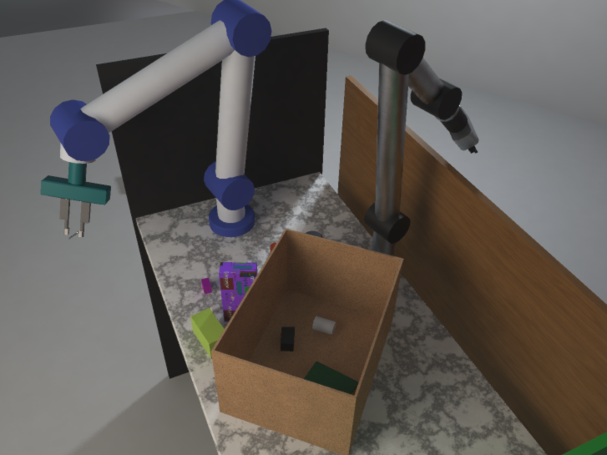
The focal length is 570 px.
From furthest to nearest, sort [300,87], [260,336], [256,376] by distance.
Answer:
[300,87] > [260,336] > [256,376]

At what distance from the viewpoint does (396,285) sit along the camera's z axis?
1325 mm

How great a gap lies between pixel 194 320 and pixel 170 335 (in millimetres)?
832

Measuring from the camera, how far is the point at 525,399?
4.545ft

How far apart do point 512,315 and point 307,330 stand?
1.632ft

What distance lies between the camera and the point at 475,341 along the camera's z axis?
4.992 feet

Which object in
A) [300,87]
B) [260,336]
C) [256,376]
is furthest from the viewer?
[300,87]

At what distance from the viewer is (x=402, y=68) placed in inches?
44.68

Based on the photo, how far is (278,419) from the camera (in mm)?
1213

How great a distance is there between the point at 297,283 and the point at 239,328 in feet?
1.01

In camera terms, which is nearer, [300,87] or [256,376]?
[256,376]

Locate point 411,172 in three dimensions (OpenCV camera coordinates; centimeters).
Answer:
(30.2, -15.4, 159.8)

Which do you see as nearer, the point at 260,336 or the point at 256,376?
the point at 256,376

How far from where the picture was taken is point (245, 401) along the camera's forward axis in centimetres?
121.5

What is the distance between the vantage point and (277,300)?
1.50 metres

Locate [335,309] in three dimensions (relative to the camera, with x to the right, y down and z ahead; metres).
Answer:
(0.084, 0.216, 1.513)

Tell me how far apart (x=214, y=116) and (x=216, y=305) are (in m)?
0.56

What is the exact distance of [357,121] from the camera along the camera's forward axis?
1.82 metres

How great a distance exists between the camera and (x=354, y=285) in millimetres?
1457

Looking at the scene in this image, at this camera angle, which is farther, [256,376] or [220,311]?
[220,311]

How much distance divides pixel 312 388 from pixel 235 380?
178 mm

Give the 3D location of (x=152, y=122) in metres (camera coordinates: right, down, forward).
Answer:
(-0.425, -0.296, 1.610)

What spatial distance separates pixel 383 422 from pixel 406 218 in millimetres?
501
